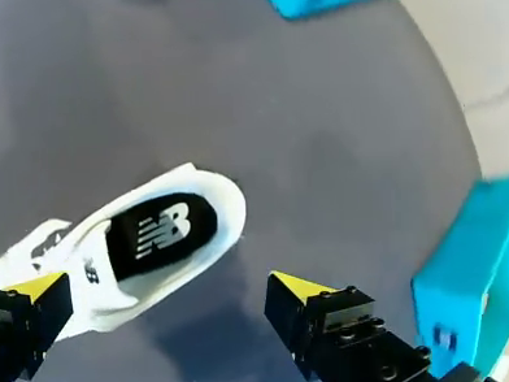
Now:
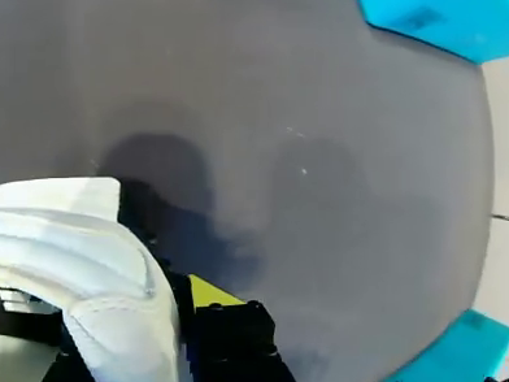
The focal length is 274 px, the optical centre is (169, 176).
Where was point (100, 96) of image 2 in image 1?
[157, 128]
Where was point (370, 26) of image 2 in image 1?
[288, 19]
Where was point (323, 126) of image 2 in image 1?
[285, 96]
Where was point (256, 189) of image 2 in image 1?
[261, 145]
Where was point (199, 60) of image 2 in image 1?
[202, 89]
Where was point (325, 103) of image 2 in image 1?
[280, 83]
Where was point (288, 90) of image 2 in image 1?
[256, 85]
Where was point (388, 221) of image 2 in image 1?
[356, 134]
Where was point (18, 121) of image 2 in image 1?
[111, 158]
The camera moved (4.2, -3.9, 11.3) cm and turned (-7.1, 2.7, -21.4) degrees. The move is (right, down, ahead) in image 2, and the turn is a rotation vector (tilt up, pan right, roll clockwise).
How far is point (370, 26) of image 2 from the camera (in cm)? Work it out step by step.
Match in image 1: (288, 19)
Lens distortion: too large to triangulate
Depth by eye ≈ 16.4 cm
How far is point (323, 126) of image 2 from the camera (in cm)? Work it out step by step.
Match in image 1: (285, 96)
Lens distortion: too large to triangulate
Depth by eye ≈ 16.5 cm
